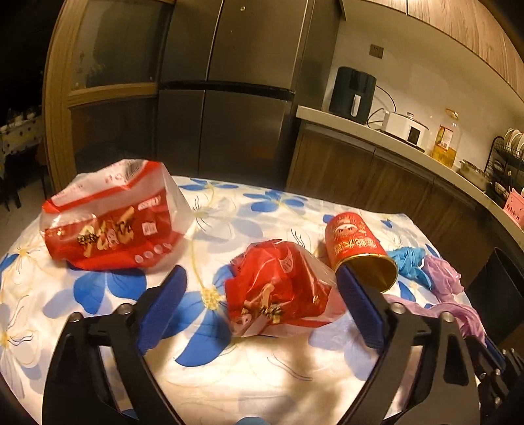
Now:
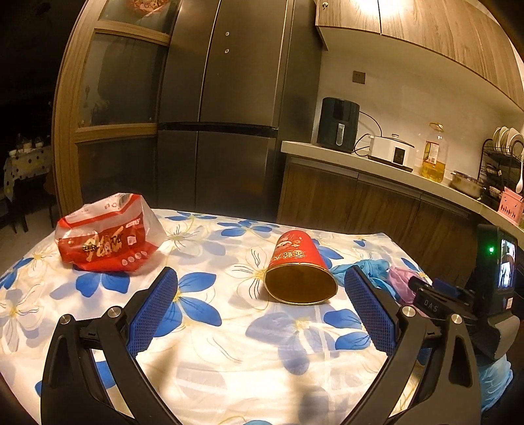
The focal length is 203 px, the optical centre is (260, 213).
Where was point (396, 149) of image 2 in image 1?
[412, 128]
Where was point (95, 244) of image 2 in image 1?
[94, 232]
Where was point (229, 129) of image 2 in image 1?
[241, 90]
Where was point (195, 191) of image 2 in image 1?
[198, 154]
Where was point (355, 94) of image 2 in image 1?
[371, 67]
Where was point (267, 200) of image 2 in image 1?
[278, 167]
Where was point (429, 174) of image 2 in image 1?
[440, 158]
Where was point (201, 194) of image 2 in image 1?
[206, 157]
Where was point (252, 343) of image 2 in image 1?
[317, 353]
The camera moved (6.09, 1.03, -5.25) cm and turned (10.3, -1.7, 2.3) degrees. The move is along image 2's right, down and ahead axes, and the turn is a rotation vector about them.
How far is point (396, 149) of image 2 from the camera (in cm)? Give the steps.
Same point in image 1: (412, 128)
Lens distortion: too large to triangulate
Depth by eye ≈ 80.3 cm
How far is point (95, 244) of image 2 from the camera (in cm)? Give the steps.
Same point in image 1: (94, 232)
Lens distortion: too large to triangulate
Depth by eye ≈ 19.1 cm
